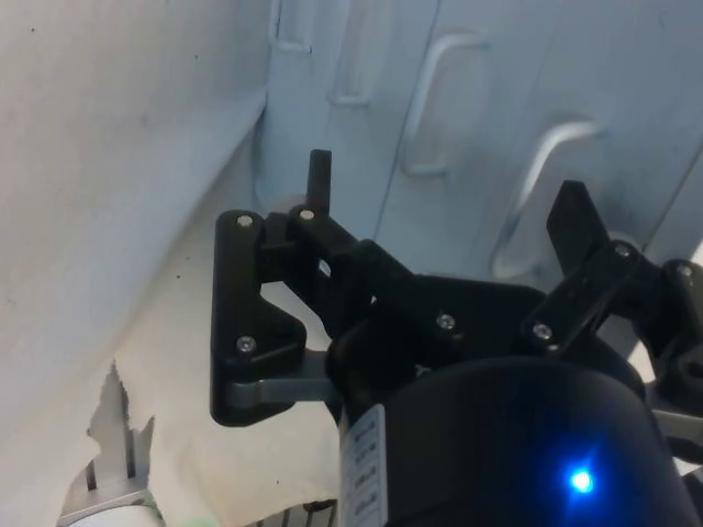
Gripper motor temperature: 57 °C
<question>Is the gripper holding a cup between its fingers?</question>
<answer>No, it isn't</answer>
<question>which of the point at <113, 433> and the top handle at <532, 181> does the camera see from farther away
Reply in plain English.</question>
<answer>Of the point at <113, 433> and the top handle at <532, 181>, the one sitting further away is the point at <113, 433>.</answer>
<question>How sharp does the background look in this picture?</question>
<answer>Somewhat soft and blurry</answer>
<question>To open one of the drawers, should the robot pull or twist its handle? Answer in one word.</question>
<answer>Pull</answer>
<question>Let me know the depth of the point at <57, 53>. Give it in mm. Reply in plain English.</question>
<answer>From the lens, the point at <57, 53> is about 414 mm away.</answer>
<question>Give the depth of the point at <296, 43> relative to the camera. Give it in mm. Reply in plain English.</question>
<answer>From the look of it, the point at <296, 43> is 429 mm from the camera.</answer>
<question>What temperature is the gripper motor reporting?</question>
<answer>57 °C</answer>
